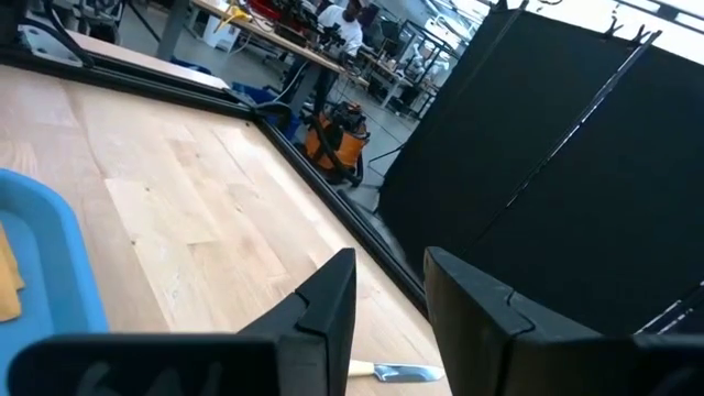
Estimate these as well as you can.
Question: Give the two-axis move, ignoring depth, that centers the gripper on the smooth blue plastic tray at (62, 307). (Unit: cm) A rough figure will do.
Answer: 20 cm to the left; 9 cm down

Question: What's the left-right and up-down distance between where the gripper is pointing and the knife at (389, 373) in cm? A rough figure will do.
Answer: 2 cm to the right; 22 cm down

